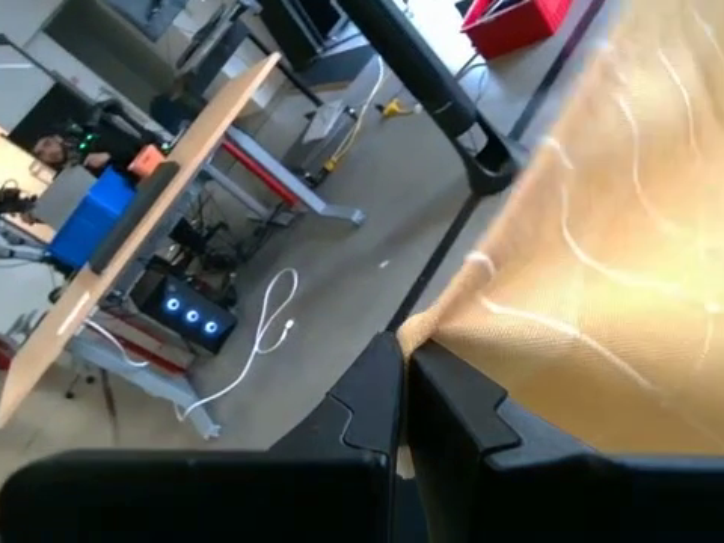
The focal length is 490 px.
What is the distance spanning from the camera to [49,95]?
297.9cm

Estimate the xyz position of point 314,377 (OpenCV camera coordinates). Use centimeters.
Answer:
(-19.8, 43.8, 200.3)

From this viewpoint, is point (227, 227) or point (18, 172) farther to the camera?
point (227, 227)

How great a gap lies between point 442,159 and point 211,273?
76.85 inches

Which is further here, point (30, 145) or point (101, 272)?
point (30, 145)

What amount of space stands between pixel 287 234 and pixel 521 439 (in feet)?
9.916

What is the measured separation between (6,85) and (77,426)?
237.7 cm

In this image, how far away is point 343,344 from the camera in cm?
199.6

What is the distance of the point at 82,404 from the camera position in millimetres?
3716

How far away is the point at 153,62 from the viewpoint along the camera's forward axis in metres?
3.155

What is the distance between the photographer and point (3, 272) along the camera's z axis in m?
3.750

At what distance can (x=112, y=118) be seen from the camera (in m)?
2.990

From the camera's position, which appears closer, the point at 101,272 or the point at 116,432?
the point at 101,272

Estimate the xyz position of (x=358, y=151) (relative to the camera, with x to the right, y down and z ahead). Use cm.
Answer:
(-2.8, -73.5, 300.5)

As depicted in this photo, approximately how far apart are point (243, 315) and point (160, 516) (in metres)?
2.840

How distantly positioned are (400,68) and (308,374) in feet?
4.043

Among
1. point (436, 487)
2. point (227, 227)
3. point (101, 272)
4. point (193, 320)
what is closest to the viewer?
point (436, 487)

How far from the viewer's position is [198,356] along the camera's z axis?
113.73 inches

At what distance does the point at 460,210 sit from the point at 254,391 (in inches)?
48.59

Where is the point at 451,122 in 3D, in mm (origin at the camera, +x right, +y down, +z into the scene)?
(311, -519, 1718)

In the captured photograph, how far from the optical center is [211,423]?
2275 mm

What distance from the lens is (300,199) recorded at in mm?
2624

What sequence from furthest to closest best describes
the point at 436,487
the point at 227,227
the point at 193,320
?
the point at 227,227 > the point at 193,320 > the point at 436,487
